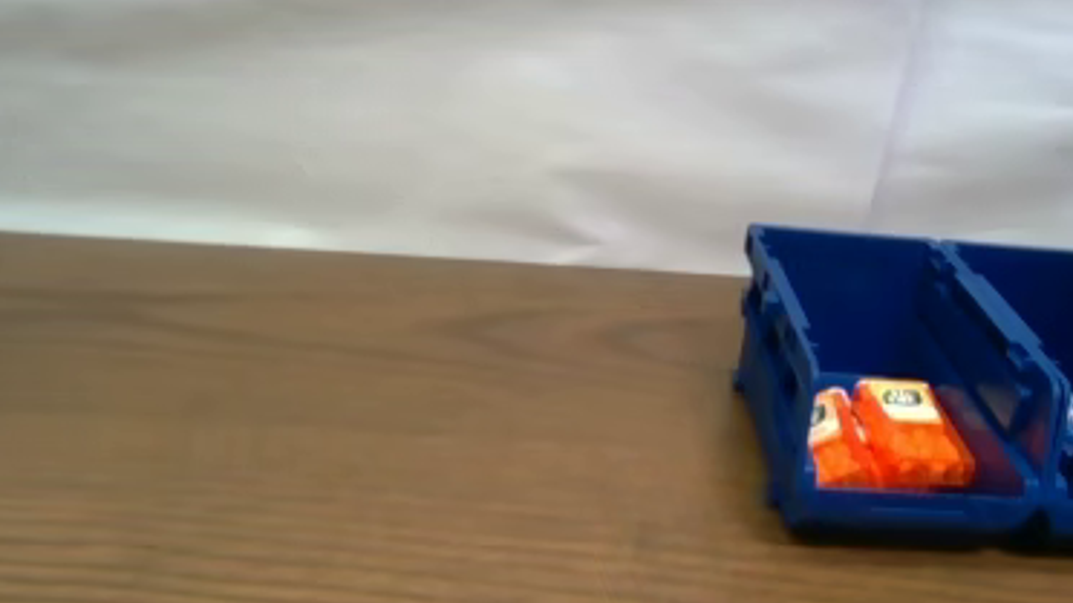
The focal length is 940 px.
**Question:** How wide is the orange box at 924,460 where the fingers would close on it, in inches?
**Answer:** ~1.3 inches.

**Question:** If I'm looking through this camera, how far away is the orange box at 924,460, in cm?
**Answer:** ~38.5 centimetres.

